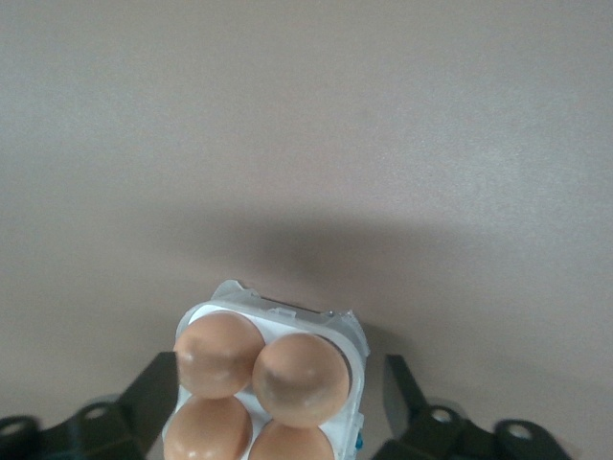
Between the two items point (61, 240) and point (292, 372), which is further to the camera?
point (61, 240)

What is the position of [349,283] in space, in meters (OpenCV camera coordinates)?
(0.023, 0.029, 0.210)

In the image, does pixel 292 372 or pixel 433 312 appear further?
pixel 433 312

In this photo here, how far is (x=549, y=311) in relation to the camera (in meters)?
0.186

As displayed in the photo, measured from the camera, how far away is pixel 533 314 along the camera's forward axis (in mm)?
188

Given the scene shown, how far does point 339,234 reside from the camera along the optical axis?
210 mm

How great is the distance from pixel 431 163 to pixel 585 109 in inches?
2.93

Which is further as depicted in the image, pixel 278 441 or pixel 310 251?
pixel 310 251

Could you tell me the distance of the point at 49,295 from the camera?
0.263 m

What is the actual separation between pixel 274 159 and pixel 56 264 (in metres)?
0.177

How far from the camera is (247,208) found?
0.222 metres

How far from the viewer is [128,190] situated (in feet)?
0.792

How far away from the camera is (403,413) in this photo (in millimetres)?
119

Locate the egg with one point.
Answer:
(299, 379)

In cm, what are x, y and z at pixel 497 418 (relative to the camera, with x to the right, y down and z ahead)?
(10.0, 9.9, 19.5)

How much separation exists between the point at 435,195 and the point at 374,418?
0.429 ft

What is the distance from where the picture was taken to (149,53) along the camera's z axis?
0.231 meters

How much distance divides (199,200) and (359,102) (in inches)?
4.40
